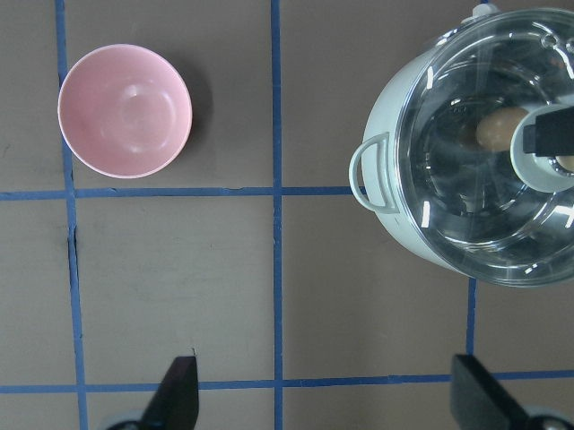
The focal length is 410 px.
**Find which of pixel x=482, y=271 and pixel x=384, y=331 lies farther from the camera. Use a full sentence.**
Comparing pixel x=384, y=331 and pixel x=482, y=271, the more distant object is pixel x=384, y=331.

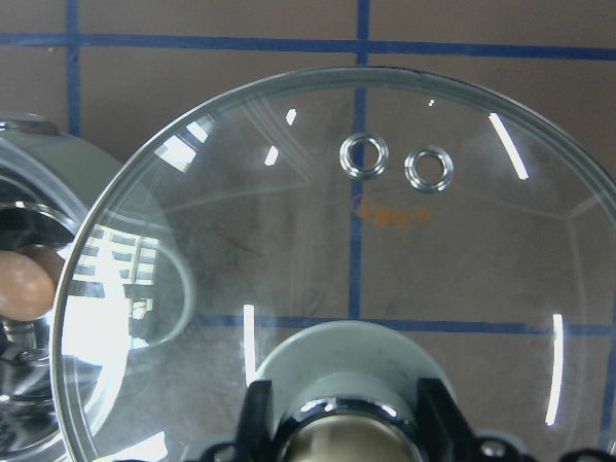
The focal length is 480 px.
**Find which of pixel x=209, y=86 and pixel x=596, y=197 lies farther from the camera. Use a full sentence.**
Comparing pixel x=596, y=197 and pixel x=209, y=86, the more distant object is pixel x=209, y=86.

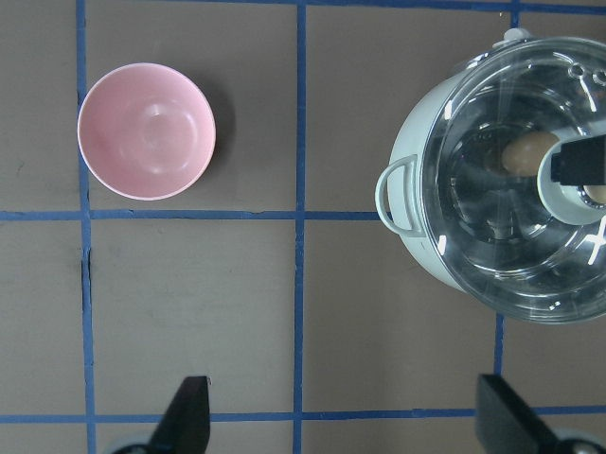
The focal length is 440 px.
**Find which of pixel x=386, y=39 and pixel x=203, y=385 lies farther from the camera. Use a full sentence.**
Comparing pixel x=203, y=385 and pixel x=386, y=39, the more distant object is pixel x=386, y=39.

